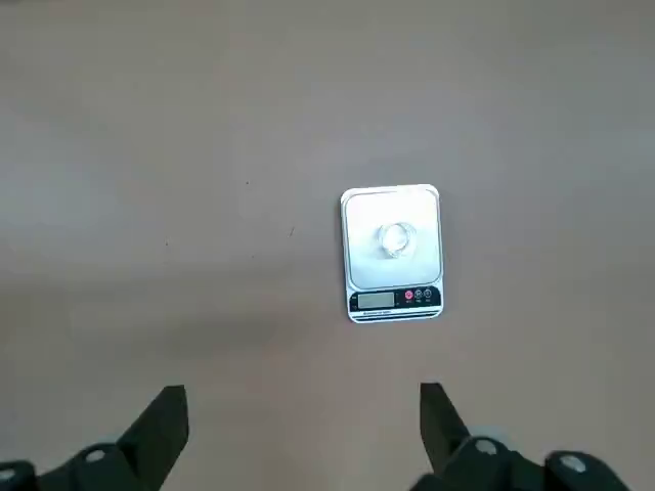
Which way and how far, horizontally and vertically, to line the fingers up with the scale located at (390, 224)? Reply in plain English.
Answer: Correction is 9.7 centimetres right and 3.8 centimetres up.
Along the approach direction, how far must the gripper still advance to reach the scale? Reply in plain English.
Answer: Around 43.2 centimetres to go.
